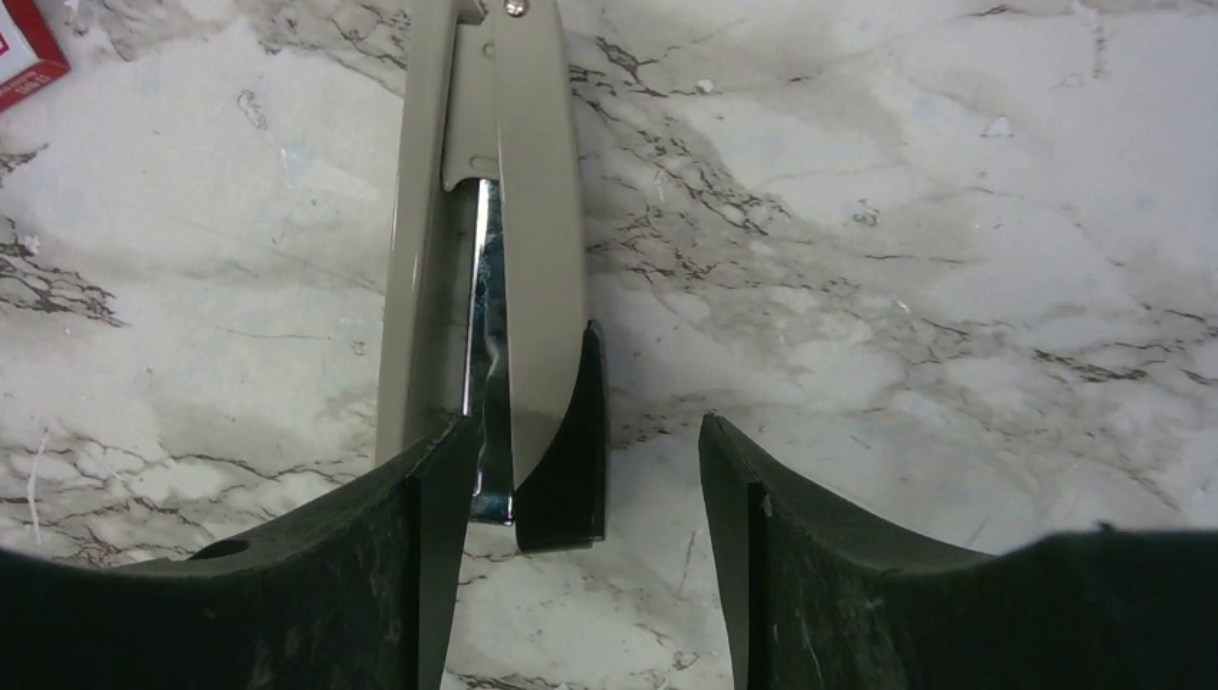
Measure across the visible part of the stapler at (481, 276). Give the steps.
Real span ≈ 5.2 cm
Edges: (388, 276), (583, 276)
Span in the image = 583 - 388 = 195 px
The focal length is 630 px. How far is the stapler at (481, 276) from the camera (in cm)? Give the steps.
Distance = focal length · real span / span in the image = 630 · 5.2 / 195 = 16.8 cm
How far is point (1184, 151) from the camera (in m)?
0.164
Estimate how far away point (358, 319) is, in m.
0.192
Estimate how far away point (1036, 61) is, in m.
0.163
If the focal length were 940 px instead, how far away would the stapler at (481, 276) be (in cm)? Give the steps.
Distance = focal length · real span / span in the image = 940 · 5.2 / 195 = 25.1 cm
